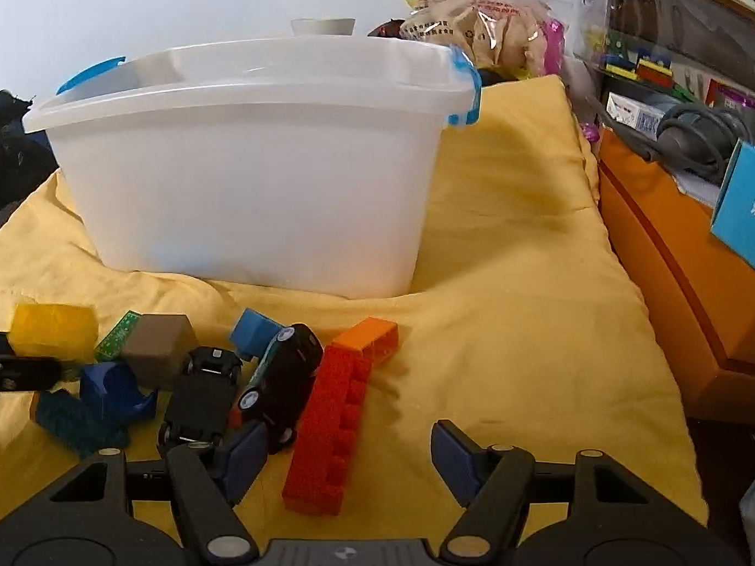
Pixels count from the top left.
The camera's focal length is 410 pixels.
Prompt: Which is more likely to get stuck when fed through a small hole, the long red studded plastic brick at (332,430) or the white plastic tub at (258,183)?
Response: the white plastic tub

Prompt: If claim one is that the white plastic tub at (258,183) is narrower than the long red studded plastic brick at (332,430) and claim two is that the white plastic tub at (258,183) is wider than the long red studded plastic brick at (332,430), which is accurate, claim two or claim one?
Response: claim two

